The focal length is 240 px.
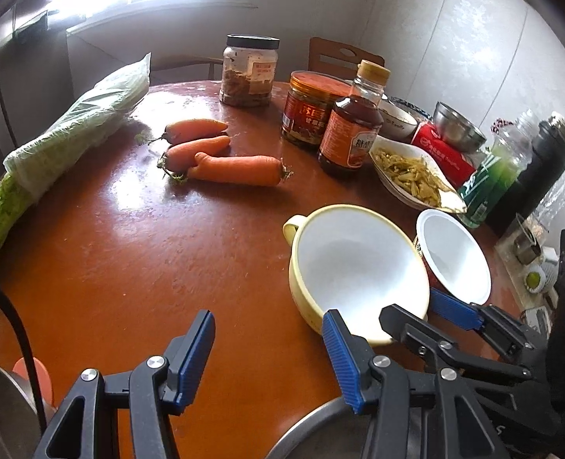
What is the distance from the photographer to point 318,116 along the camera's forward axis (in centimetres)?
29.3

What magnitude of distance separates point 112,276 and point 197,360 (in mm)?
136

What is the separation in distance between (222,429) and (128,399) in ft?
0.308

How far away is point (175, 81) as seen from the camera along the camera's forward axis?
919 mm

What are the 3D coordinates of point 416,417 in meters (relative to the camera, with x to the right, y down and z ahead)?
(0.099, 0.129, 0.110)

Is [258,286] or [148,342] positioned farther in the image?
[258,286]

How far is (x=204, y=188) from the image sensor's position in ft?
0.798

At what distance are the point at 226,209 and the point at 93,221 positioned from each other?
143 millimetres

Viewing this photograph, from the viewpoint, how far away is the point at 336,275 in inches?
7.62

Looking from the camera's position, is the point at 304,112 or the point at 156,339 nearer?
the point at 156,339

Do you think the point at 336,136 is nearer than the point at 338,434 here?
No

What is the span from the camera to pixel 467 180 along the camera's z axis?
33.3 cm

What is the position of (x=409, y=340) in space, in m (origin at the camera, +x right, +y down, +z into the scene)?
(0.072, 0.060, 0.110)

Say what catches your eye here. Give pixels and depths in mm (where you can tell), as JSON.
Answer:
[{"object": "smaller steel dish", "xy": [4, 413]}, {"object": "steel bowl", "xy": [312, 452], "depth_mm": 107}]

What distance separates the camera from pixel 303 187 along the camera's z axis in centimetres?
27.3

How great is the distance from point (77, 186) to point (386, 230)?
346 mm

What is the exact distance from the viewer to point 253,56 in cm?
32.8

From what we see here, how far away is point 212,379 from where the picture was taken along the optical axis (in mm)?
133
